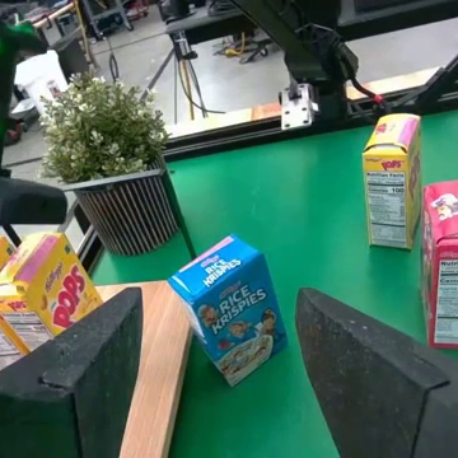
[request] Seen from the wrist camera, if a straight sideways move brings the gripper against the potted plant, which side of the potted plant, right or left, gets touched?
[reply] right
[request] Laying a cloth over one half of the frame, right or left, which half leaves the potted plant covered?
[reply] left
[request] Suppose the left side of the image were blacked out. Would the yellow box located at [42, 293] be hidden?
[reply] yes
